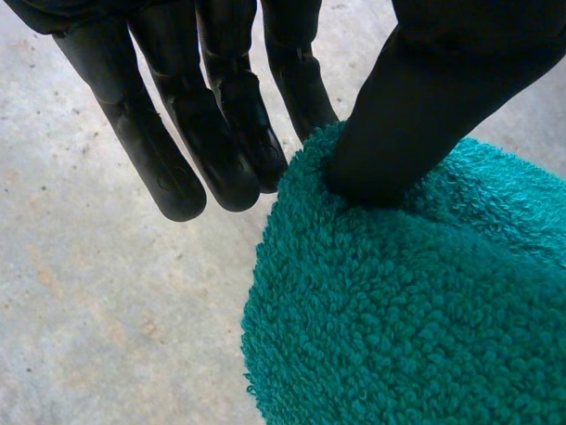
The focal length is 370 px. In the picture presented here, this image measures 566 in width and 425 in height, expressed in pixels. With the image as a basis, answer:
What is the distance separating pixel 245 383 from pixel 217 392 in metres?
0.052

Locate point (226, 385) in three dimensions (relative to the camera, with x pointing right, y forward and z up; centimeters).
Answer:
(-10.3, 66.3, -31.8)

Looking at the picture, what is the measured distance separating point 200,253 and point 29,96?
0.458 m

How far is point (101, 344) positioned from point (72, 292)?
0.107 metres

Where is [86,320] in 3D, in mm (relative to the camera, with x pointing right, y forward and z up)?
(-350, 640, -193)

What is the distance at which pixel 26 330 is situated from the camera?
616 millimetres

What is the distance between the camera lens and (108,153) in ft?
2.343

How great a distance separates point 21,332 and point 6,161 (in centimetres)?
31.4

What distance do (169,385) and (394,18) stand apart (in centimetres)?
100.9

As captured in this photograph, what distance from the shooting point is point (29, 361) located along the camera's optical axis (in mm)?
606

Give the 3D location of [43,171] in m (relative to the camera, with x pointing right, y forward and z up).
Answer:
(-0.455, 0.679, 0.078)

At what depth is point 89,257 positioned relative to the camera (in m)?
0.664

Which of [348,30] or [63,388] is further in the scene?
[348,30]

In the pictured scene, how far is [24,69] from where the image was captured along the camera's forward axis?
71.3 centimetres

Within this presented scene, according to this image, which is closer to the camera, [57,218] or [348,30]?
[57,218]

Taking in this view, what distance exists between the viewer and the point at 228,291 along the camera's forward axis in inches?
27.71

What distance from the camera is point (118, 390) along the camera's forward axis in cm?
62.5

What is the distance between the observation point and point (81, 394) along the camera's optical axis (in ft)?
2.007

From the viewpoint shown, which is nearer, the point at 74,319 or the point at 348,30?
the point at 74,319

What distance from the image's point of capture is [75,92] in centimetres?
72.6

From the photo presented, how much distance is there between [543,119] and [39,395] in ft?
4.149
